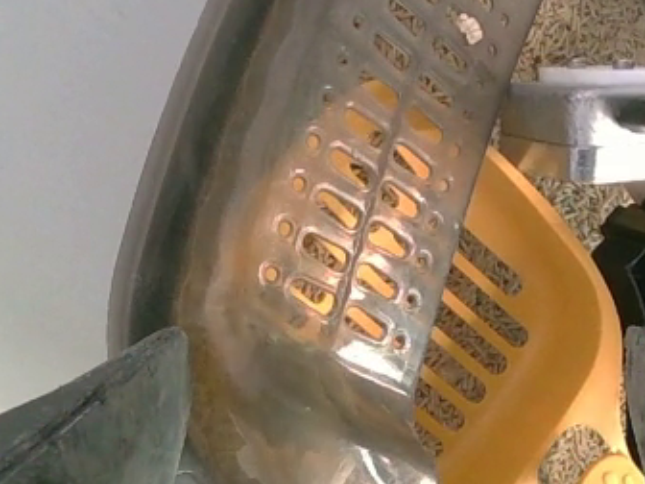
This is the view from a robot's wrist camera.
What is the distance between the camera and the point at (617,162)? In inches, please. 6.7 inches.
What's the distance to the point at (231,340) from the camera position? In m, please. 0.145 meters.
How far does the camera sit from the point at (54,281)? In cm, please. 20.7 centimeters.
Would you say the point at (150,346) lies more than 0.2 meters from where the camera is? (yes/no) No.
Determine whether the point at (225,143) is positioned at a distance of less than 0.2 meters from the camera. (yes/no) Yes.
